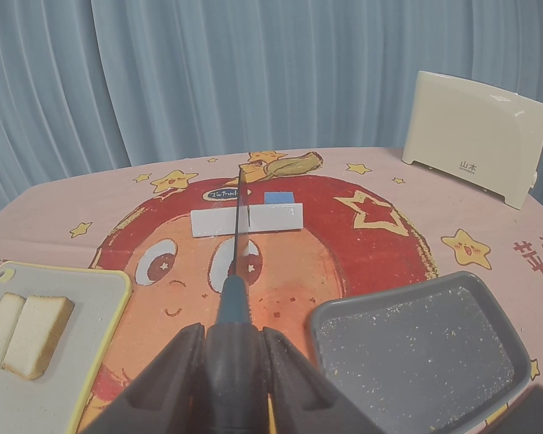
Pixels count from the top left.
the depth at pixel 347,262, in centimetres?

Estimated at 19.5 centimetres.

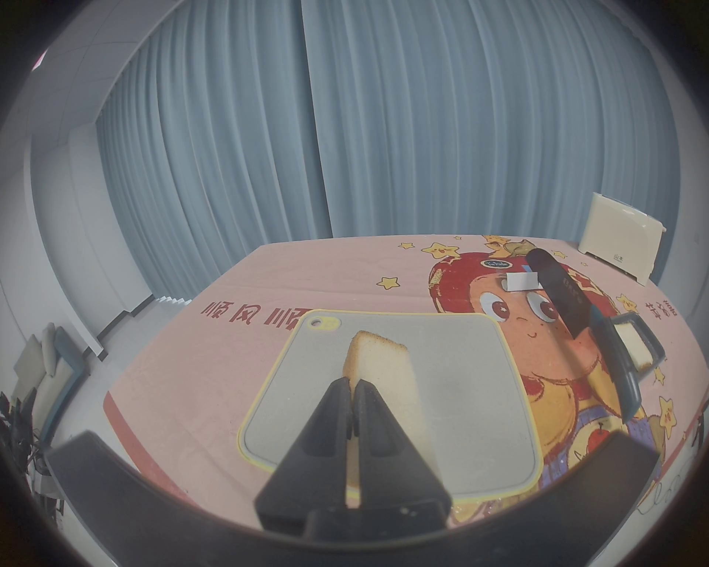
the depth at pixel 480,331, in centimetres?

Estimated at 19.7 centimetres.

